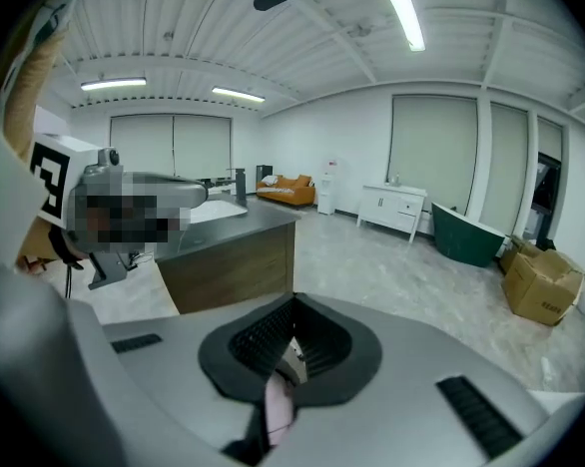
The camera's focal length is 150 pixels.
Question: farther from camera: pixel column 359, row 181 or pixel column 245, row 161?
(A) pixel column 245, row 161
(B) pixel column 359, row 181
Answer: A

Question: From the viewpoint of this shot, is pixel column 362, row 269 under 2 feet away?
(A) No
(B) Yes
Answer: A

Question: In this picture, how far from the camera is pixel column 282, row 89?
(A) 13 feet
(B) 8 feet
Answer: B

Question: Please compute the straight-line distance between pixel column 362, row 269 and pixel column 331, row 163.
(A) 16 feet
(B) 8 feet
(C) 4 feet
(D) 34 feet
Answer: B

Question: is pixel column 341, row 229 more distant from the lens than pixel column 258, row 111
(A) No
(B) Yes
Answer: A

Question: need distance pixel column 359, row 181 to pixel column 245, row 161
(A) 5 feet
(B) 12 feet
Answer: B

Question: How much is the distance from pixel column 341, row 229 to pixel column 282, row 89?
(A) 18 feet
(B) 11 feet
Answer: B

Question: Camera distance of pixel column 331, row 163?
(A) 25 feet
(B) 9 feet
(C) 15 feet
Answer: B

